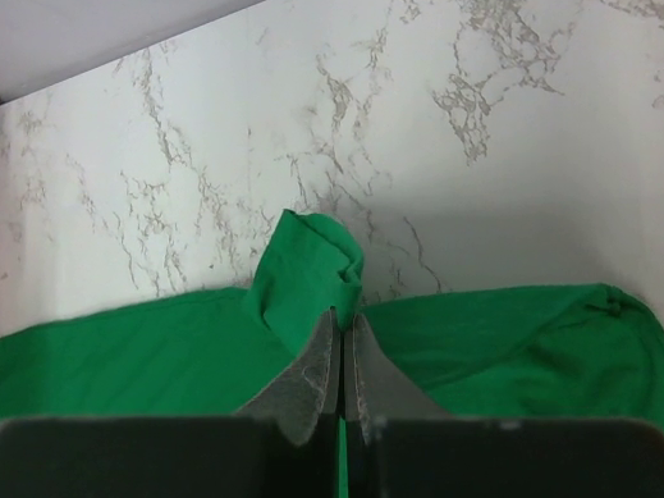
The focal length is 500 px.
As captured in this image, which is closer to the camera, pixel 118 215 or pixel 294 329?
pixel 294 329

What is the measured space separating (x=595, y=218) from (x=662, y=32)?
91mm

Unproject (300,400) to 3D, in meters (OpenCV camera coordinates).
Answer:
(-0.005, 0.026, 0.085)

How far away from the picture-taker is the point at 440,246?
269 millimetres

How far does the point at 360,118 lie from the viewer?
0.302m

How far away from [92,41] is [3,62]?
0.319ft

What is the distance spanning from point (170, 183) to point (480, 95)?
0.757ft

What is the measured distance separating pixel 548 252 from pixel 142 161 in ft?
0.998

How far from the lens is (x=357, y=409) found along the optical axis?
81 millimetres

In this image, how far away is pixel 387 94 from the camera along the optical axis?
294mm

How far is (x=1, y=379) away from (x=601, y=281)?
0.495 m

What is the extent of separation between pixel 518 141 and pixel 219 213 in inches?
7.92

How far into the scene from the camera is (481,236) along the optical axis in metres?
0.259

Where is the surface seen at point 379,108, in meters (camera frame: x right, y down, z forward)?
(0.028, -0.083, 0.296)

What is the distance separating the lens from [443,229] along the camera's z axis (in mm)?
269

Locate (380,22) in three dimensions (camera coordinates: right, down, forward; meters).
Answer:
(0.029, -0.136, 0.301)

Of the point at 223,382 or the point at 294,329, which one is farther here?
the point at 223,382

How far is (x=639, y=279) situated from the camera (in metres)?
0.221

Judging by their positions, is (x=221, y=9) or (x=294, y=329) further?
(x=221, y=9)

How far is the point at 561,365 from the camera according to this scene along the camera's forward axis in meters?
0.227

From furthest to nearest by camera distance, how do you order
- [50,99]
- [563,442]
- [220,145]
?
1. [50,99]
2. [220,145]
3. [563,442]

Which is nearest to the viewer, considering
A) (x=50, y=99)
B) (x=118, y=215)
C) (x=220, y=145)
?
(x=220, y=145)

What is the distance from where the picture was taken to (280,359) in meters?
0.309
